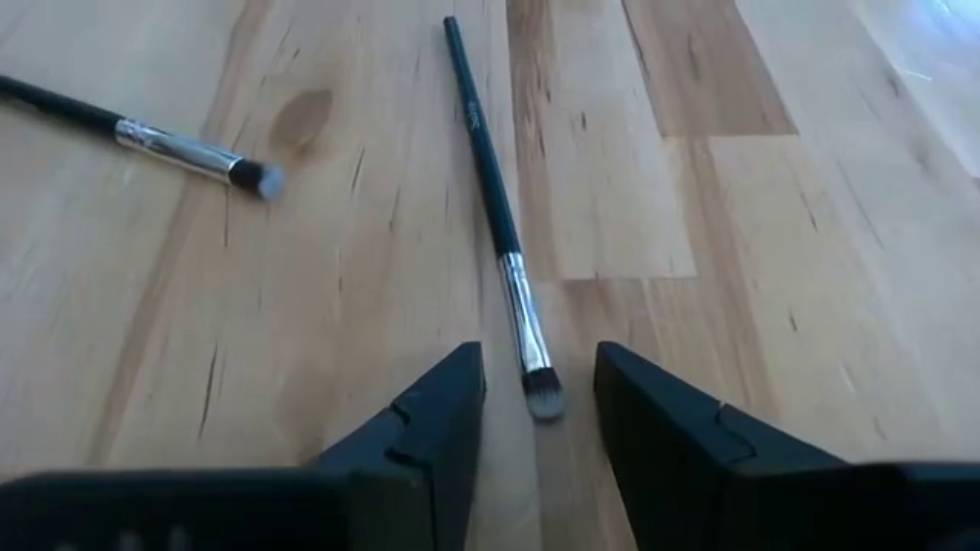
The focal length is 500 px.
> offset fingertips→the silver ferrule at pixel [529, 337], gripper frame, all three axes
Left 0.4 cm, up 0.3 cm and forward 0.5 cm.
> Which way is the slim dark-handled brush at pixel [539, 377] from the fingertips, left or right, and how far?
Left 0.2 cm.
